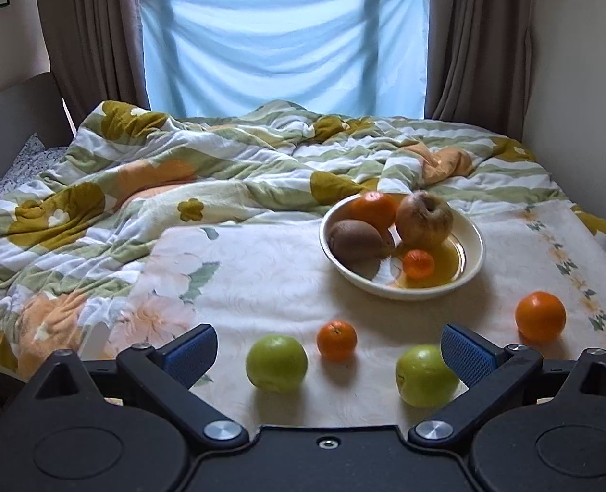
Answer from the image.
What is the distance between the camera and the surface at 346,111, in m? Just the number.
1.563
What distance is the surface at 52,375 from the camera at, in m? Just the number.
0.075
Work out how much farther the surface at 603,62 lies from the camera than the surface at 278,295 does. (in m) Just the number.
0.308
